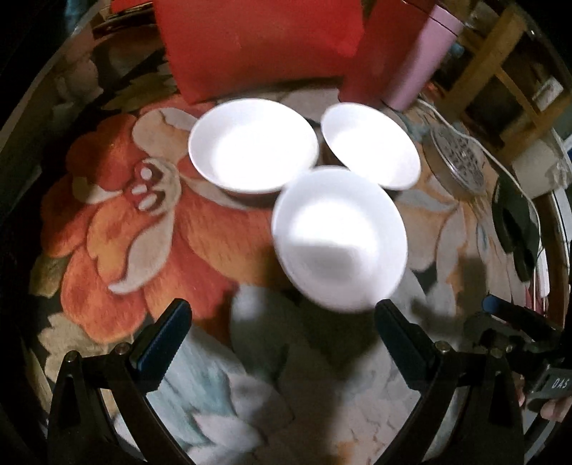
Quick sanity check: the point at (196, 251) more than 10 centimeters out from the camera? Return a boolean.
True
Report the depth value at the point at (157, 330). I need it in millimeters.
About 76 millimeters
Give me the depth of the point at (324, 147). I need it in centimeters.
About 23.3 centimeters
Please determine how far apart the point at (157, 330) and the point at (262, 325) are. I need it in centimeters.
About 10.5 centimeters
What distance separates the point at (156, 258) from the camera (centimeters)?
About 17.1 centimeters
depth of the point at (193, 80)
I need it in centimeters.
About 19.6 centimeters
